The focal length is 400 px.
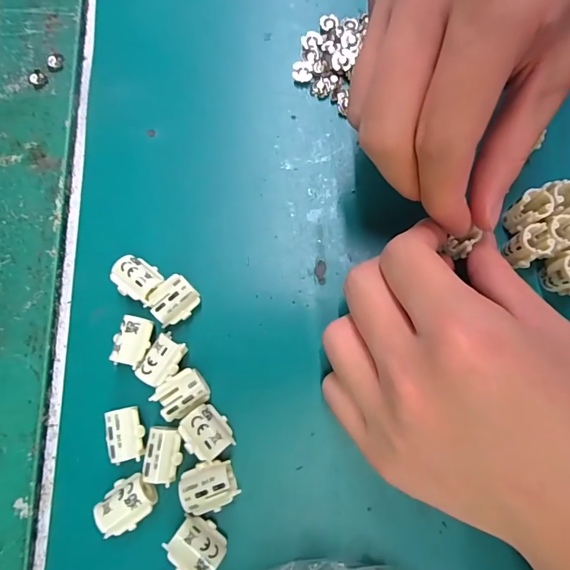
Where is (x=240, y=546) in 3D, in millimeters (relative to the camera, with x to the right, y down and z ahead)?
(-19, 113, 171)

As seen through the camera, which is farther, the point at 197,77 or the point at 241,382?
the point at 197,77

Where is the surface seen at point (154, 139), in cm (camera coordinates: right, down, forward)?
(-7.0, -7.8, 21.7)

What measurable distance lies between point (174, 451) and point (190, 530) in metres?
0.032

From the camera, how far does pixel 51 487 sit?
0.588 feet

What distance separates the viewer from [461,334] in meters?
0.121

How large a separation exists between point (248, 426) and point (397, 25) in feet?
0.552

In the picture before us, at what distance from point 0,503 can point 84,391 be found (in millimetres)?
57

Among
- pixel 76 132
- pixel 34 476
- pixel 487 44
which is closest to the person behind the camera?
pixel 487 44

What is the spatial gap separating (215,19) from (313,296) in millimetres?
172

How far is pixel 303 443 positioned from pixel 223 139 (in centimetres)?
16.3

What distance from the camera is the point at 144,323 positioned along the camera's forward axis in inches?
7.23

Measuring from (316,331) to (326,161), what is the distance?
9.1 centimetres

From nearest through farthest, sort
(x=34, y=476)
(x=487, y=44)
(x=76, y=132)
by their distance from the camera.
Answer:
(x=487, y=44), (x=34, y=476), (x=76, y=132)

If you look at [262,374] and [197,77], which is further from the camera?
[197,77]

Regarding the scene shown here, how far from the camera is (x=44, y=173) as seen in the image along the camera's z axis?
0.212 m

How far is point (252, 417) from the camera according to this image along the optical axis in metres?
0.185

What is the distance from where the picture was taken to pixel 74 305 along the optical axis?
0.198m

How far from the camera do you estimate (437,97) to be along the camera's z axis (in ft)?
0.435

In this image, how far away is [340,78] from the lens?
0.725ft

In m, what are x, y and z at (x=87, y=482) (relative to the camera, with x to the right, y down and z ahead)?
(-0.088, 0.088, 0.177)

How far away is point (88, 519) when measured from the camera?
17.4cm

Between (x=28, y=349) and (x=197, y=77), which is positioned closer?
(x=28, y=349)
